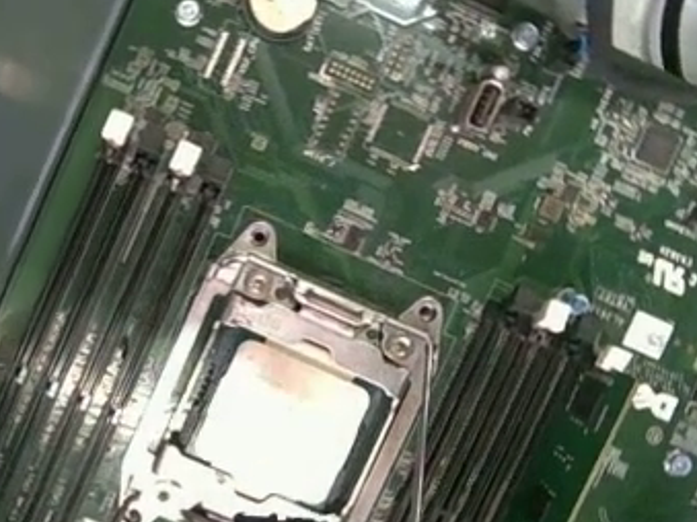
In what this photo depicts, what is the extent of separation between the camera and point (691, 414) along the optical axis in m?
0.27

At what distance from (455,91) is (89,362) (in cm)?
13.8

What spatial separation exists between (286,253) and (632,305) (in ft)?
0.36

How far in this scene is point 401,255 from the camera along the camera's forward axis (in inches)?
10.00

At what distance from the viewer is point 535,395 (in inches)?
10.28

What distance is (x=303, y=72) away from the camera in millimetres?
244

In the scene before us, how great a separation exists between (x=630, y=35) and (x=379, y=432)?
0.15 m

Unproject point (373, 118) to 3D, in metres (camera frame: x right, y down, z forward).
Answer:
(0.007, -0.043, 0.249)

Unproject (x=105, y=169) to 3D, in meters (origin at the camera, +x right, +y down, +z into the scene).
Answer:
(-0.071, -0.027, 0.232)

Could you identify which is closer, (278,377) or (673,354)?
(278,377)

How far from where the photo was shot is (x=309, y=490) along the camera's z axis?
248 mm

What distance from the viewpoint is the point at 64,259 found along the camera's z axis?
0.23 metres

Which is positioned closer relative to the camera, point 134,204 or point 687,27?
point 134,204

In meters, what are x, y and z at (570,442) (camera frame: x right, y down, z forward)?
(0.064, 0.053, 0.248)

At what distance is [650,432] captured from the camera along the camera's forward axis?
27.2cm

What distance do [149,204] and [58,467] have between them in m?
0.09

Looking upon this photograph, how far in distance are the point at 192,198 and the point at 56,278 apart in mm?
47

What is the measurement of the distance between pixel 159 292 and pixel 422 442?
0.301 ft

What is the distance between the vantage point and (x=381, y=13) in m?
0.25

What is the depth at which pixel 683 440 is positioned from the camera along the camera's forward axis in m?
0.27

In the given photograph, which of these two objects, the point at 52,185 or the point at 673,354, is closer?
the point at 52,185
